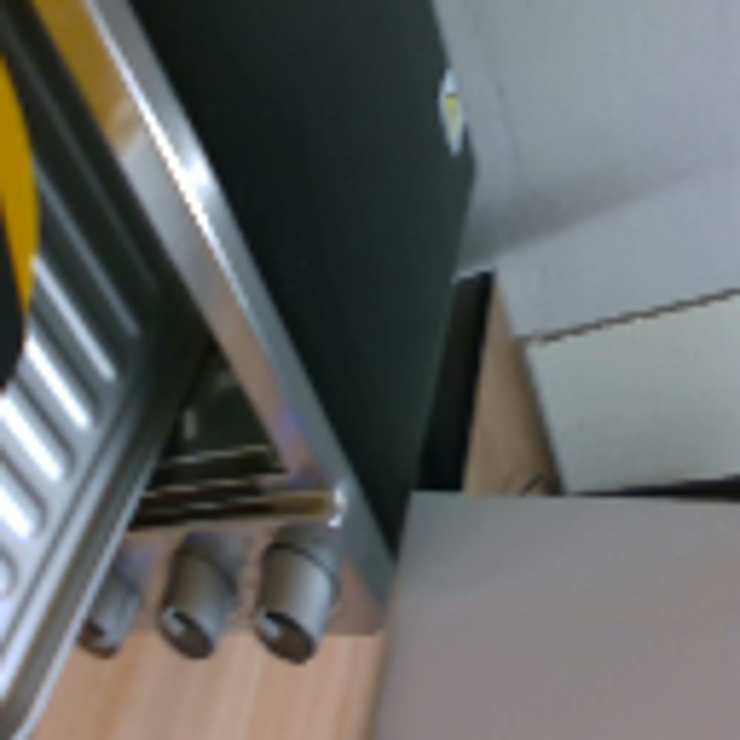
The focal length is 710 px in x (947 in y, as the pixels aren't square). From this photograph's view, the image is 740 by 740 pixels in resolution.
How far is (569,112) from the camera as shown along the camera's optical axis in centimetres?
112.0

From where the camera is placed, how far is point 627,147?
1.123 metres

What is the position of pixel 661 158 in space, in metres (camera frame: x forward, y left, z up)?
(1.120, -0.452, 0.244)

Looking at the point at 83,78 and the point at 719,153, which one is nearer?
the point at 83,78

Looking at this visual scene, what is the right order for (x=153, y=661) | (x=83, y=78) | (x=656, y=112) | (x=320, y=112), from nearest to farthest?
(x=83, y=78) → (x=320, y=112) → (x=153, y=661) → (x=656, y=112)

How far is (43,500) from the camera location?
312 mm

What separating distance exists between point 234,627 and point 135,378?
11.1cm

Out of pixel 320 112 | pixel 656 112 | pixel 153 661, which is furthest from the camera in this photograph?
pixel 656 112

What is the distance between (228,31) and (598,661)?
57.8cm

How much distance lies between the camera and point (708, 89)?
1.056m

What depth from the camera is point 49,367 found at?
31.7cm

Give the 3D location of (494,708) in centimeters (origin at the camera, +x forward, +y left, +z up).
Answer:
(68.5, -11.7, -24.3)

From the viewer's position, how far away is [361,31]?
365 millimetres

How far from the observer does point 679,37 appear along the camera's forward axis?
1032mm

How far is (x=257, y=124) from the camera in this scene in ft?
0.914

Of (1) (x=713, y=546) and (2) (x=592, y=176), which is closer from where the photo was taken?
(1) (x=713, y=546)

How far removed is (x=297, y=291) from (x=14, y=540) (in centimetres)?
14.2

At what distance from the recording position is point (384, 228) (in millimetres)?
362

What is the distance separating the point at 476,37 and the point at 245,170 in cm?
92.3

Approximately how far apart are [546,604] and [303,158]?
54.0 centimetres

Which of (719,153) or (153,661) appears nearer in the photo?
(153,661)

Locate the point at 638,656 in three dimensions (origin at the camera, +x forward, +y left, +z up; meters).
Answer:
(0.673, -0.250, -0.201)

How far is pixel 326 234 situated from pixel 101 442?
13.0 cm
